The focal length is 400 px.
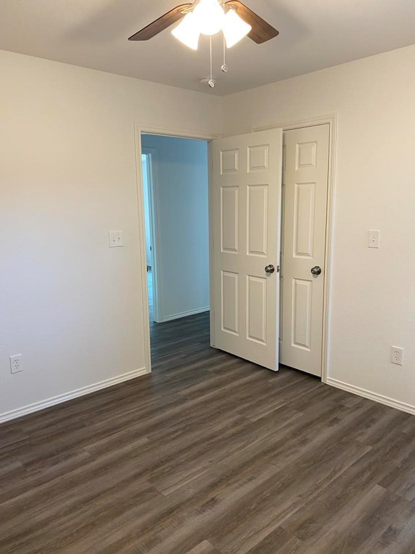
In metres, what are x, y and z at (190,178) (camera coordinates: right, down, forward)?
(-0.21, -1.24, 5.09)

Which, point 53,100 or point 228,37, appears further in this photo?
point 53,100

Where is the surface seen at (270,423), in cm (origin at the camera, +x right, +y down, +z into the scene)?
(42, 98, 269)

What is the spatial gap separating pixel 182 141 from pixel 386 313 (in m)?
3.30

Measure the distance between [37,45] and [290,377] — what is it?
9.79 feet

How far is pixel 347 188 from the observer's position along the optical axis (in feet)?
9.61

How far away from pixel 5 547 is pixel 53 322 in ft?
4.80

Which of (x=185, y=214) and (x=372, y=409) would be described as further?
(x=185, y=214)

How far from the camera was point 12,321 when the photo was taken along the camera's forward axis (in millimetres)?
2742

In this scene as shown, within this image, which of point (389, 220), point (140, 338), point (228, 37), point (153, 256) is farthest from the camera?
point (153, 256)

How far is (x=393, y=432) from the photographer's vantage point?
256cm

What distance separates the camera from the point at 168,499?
202 centimetres

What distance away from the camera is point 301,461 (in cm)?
230

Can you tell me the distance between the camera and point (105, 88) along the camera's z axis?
2979 mm

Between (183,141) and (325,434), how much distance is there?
12.4 ft

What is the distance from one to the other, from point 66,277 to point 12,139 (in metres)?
0.98

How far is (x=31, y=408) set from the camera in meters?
2.89

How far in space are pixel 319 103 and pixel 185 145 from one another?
2312 mm

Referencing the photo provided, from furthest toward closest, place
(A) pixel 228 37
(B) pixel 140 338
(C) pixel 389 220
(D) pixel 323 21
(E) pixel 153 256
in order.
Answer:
1. (E) pixel 153 256
2. (B) pixel 140 338
3. (C) pixel 389 220
4. (D) pixel 323 21
5. (A) pixel 228 37

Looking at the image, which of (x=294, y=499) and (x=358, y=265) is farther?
(x=358, y=265)

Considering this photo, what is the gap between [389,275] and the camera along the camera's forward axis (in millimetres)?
2773

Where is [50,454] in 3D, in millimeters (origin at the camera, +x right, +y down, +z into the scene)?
(-942, 1065, 2406)

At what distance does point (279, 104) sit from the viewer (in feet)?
10.8
